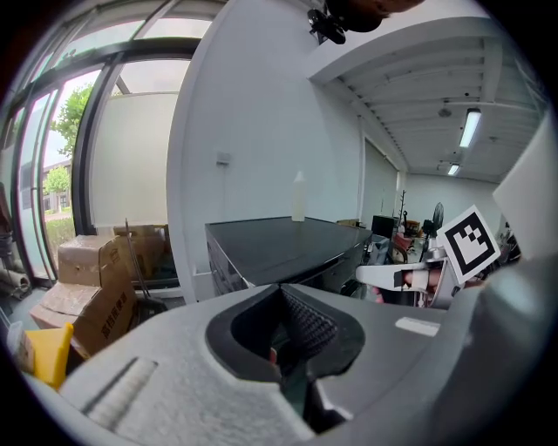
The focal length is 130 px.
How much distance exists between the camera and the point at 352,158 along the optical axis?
5.181 feet

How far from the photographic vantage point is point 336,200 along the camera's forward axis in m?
1.52

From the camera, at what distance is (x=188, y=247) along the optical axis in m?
0.81

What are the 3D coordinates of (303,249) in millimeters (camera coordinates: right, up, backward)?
(55, -66, -320)

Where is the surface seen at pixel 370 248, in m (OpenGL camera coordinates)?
(0.345, -0.100, -0.454)

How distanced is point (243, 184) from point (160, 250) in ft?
3.68

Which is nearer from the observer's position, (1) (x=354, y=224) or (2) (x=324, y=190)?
(2) (x=324, y=190)

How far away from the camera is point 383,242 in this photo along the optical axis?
54.63 inches

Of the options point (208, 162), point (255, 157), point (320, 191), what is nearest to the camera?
point (208, 162)

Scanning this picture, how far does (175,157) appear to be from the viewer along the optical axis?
64.9 centimetres

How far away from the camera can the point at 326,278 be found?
258 mm

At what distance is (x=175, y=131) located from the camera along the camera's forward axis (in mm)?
607

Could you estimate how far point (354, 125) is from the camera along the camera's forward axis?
1.51m

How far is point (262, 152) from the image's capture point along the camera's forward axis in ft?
3.13

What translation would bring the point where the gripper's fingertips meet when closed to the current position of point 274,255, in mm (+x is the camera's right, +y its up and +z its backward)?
(-25, -18, -173)

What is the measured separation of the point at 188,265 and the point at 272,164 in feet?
3.32

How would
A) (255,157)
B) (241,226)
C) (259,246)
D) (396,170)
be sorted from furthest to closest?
(396,170)
(255,157)
(241,226)
(259,246)

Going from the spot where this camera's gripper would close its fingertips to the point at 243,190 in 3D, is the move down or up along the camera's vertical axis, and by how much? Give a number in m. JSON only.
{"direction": "up", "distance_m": 0.299}

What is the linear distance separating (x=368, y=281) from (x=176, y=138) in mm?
1109

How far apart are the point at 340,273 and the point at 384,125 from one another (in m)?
3.29

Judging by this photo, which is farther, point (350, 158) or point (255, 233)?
point (350, 158)

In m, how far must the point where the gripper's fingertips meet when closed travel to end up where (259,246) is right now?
0.23

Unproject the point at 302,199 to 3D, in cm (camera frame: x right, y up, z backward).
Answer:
(10.9, 12.0, -66.2)

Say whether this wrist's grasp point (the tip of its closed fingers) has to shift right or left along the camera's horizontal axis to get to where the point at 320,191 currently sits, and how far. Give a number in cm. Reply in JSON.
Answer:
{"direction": "right", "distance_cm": 40.3}

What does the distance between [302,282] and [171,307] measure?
1.38m

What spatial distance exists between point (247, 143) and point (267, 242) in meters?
0.86

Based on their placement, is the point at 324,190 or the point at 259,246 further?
the point at 324,190
